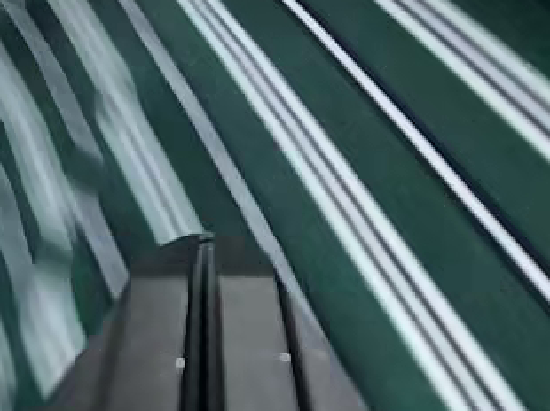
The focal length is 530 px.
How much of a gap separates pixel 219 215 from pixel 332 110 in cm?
4.0

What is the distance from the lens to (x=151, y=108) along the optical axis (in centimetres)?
16.3

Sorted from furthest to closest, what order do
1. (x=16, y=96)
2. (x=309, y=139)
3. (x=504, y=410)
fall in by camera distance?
(x=16, y=96) > (x=309, y=139) > (x=504, y=410)

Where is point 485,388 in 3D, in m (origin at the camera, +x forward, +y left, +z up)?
(0.107, -0.038, -0.034)

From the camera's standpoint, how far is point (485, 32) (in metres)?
0.129

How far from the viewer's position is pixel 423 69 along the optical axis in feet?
0.436

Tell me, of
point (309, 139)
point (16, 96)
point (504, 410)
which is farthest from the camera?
point (16, 96)

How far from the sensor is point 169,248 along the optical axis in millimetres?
90

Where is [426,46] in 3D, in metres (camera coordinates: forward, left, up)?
(0.134, -0.036, 0.038)

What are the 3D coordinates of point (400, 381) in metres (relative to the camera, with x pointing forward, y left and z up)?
(0.112, -0.024, -0.035)

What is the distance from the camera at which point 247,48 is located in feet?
0.525

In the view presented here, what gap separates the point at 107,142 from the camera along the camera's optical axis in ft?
0.546

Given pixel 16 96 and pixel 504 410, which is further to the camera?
pixel 16 96

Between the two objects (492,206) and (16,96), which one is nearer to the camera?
(492,206)

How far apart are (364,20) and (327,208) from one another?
5.2 centimetres

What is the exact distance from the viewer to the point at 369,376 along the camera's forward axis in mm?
114

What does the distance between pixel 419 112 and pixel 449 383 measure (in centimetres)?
5.9

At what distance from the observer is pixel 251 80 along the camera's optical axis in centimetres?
15.4

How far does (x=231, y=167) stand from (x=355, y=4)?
0.181 ft

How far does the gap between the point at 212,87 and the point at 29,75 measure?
9.4 cm

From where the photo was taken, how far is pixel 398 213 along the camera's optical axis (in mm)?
125

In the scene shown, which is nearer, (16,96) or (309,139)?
(309,139)

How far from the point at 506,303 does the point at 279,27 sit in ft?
0.315
